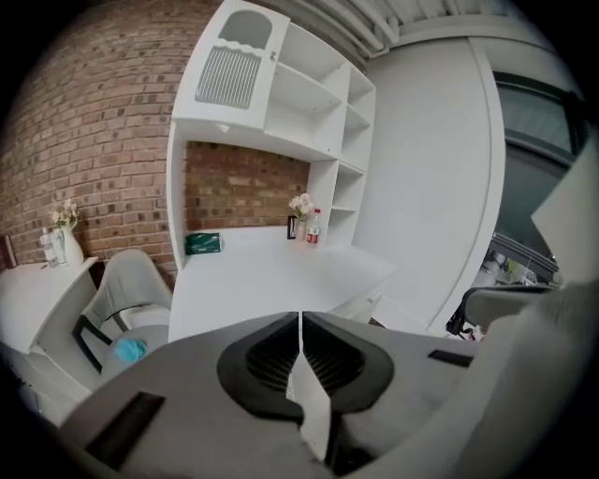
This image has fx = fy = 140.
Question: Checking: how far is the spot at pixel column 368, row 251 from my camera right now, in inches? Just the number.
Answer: 47.8

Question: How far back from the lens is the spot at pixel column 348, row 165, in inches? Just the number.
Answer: 28.8

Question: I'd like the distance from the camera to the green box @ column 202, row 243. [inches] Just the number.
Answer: 22.5

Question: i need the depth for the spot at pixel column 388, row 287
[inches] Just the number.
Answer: 41.5

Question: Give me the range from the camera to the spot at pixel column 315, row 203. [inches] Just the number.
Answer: 33.3

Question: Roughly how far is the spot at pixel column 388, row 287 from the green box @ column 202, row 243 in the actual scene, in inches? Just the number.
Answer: 53.6

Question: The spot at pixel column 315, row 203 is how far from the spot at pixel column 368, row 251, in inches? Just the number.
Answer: 28.6

